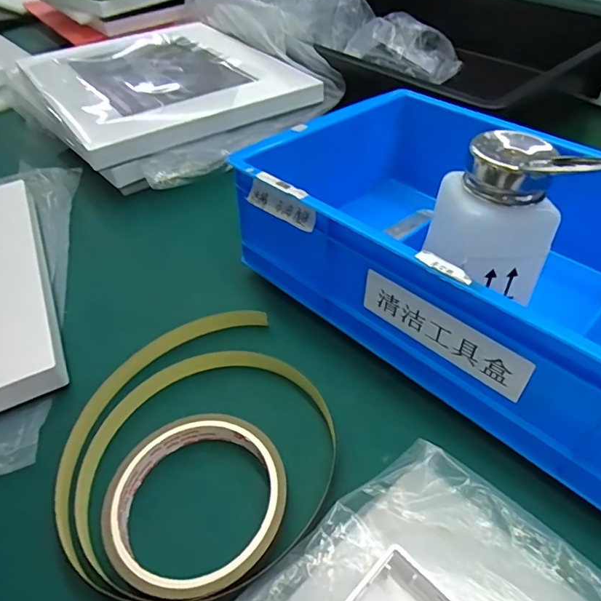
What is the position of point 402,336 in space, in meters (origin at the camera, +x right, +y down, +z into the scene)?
(0.060, 0.021, 0.279)

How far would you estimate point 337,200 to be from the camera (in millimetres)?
431

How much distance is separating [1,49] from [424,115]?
83.3 cm

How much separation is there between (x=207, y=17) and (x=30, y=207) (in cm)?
40.1

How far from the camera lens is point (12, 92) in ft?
2.035

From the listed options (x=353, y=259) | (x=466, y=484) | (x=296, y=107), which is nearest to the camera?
(x=466, y=484)

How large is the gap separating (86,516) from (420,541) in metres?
0.165

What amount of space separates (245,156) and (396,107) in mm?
158

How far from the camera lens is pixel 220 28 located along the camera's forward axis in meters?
0.652

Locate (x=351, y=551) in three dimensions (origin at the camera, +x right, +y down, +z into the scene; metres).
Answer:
(0.023, 0.113, 0.216)

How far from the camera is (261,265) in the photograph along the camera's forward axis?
358 mm

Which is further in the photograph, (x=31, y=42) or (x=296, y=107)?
(x=31, y=42)

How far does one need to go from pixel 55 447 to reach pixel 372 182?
1.080ft

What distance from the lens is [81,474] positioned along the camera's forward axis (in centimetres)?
25.9

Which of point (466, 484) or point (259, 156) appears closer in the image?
point (466, 484)

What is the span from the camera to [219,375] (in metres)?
0.307

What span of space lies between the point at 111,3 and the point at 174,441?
673mm

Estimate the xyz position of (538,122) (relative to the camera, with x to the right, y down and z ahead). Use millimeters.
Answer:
(302, -225, 603)

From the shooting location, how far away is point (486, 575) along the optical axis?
0.209 m

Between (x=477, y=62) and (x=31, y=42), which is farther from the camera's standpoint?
(x=31, y=42)

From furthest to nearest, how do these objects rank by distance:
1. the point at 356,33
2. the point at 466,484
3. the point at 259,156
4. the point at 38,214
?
the point at 356,33 > the point at 38,214 > the point at 259,156 > the point at 466,484

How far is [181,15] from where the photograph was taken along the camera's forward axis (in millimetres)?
727

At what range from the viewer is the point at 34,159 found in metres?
0.494
